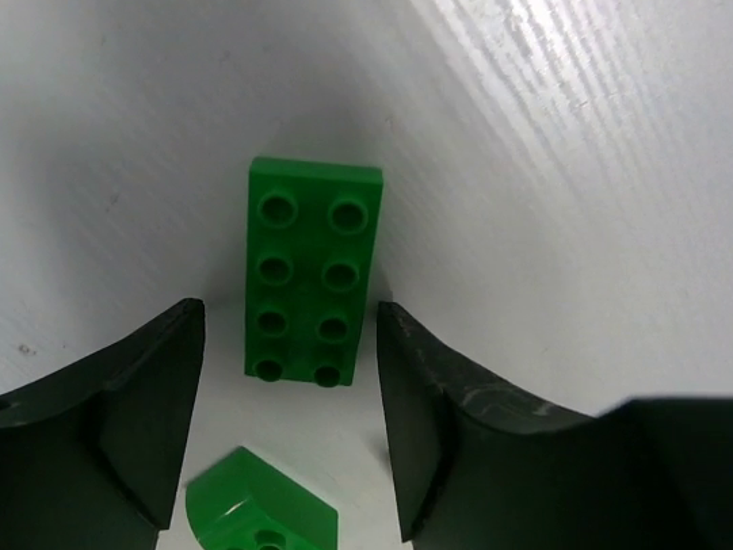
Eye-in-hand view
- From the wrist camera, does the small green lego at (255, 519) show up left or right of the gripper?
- left
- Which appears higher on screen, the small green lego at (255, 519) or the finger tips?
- the finger tips
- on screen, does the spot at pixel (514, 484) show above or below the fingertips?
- below
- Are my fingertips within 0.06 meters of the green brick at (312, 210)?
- yes
